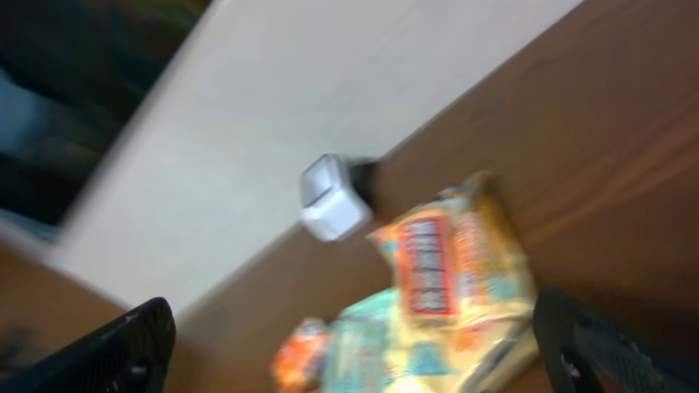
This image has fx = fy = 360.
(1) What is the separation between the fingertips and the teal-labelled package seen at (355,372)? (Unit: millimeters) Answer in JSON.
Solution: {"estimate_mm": 230}
